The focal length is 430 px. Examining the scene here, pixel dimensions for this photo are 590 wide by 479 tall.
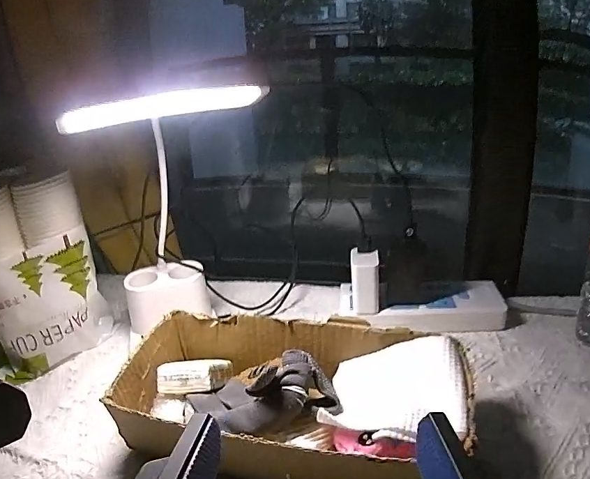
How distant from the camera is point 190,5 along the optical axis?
54.7cm

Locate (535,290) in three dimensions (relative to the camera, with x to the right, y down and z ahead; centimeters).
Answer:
(34.2, 6.3, 53.8)

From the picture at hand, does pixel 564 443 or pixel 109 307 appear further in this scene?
pixel 109 307

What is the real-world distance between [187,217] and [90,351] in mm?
232

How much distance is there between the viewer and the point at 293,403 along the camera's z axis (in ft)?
0.90

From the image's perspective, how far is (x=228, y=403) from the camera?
0.30 m

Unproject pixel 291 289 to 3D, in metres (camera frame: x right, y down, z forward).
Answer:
(-0.004, 0.064, 0.543)

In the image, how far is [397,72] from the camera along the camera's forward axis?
539 mm

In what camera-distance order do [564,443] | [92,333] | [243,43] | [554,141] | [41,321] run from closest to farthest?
[564,443], [41,321], [92,333], [554,141], [243,43]

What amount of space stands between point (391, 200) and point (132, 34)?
1.516 feet

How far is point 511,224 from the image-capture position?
1.685ft

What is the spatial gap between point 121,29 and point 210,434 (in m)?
0.63

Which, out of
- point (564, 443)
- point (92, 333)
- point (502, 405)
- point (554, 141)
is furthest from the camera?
point (554, 141)

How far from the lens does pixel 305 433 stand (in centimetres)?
26.8

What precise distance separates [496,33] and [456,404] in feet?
1.41

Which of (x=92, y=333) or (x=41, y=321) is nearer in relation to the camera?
(x=41, y=321)

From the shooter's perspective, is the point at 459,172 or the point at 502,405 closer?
the point at 502,405

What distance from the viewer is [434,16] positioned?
0.50 m

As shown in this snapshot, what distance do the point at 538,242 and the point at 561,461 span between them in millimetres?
360

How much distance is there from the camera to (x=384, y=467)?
21.9cm

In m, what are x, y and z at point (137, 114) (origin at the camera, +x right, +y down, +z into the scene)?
(-0.114, -0.093, 0.289)

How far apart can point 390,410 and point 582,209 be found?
18.10 inches

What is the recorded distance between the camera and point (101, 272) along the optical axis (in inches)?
24.20
